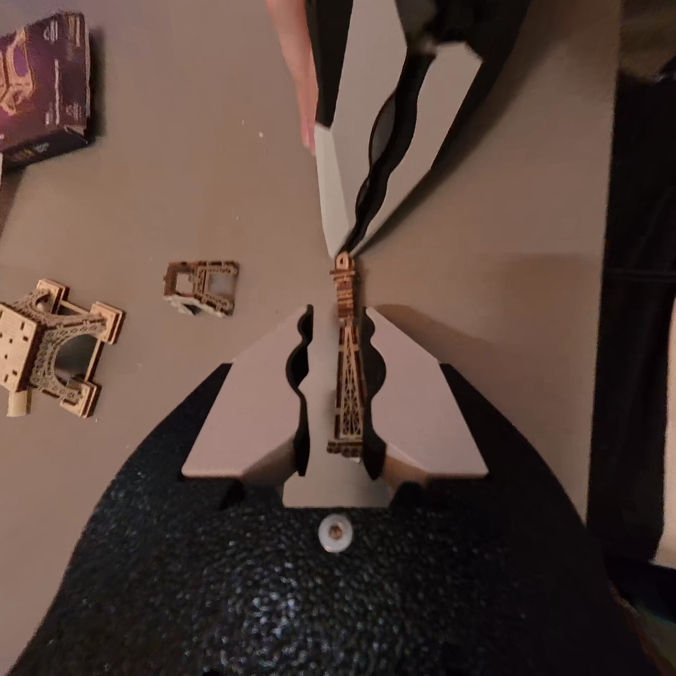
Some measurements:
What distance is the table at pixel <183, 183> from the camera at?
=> about 8.0 inches
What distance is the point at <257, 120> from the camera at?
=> about 7.5 inches
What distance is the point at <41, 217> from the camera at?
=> about 9.2 inches
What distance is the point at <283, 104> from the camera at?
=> about 7.4 inches
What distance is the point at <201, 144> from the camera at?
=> about 7.9 inches
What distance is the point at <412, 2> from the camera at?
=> about 4.4 inches
